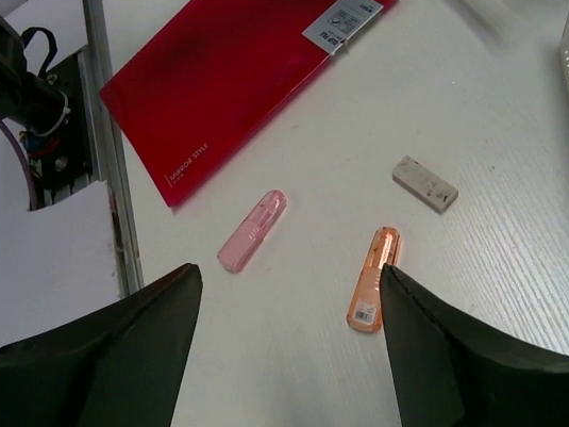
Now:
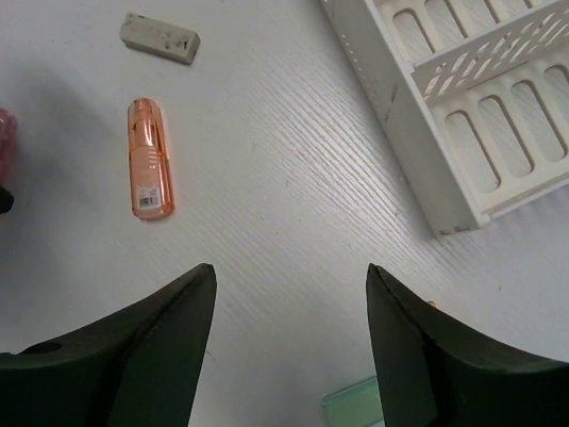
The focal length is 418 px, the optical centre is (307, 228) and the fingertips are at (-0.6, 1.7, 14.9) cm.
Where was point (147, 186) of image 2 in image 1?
[367, 303]
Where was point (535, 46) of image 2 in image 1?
out of view
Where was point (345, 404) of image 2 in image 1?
out of view
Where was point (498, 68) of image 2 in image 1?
out of view
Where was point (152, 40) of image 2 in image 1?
[418, 185]
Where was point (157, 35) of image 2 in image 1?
[424, 182]
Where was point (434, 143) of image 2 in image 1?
out of view
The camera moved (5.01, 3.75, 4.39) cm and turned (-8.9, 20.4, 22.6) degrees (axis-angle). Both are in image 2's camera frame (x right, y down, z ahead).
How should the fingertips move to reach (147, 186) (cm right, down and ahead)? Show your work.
Same point in image 1: (367, 303)
Lens distortion: small
Without the rotation = (367, 303) rotated by (8.9, -20.4, -22.6) degrees = (232, 239)
Shift in x = 232 - 147 = 85 px
Pixels from centre = 232 - 307 = -75 px
Depth = (focal length × move right - pixels from centre × move ahead) / shift = (418 × 5.01 - (-75) × 4.39) / 85 = (2094.18 - (-329.25)) / 85 = 2423.43 / 85 = 28.5 cm
Right of the camera = (x - centre x) × depth / focal length = (147 - 307) × 28.5 / 418 = -10.9 cm
Down from the camera = (y - centre y) × depth / focal length = (186 - 228) × 28.5 / 418 = -2.9 cm
Offset = (right, down, depth) - fingertips = (-10.9, -2.9, 28.5) - (-0.6, 1.7, 14.9) = (-10.3, -4.6, 13.6) cm
Between the fingers? no
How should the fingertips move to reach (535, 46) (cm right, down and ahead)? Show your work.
Same point in image 1: out of view, so can't triangulate
Estimated depth ≈ 24.9 cm
Right of the camera ≈ 13.8 cm
Down from the camera ≈ -11.0 cm
Offset = (right, down, depth) - fingertips = (13.8, -11.0, 24.9) - (-0.6, 1.7, 14.9) = (14.4, -12.7, 10.0) cm
Between the fingers? no
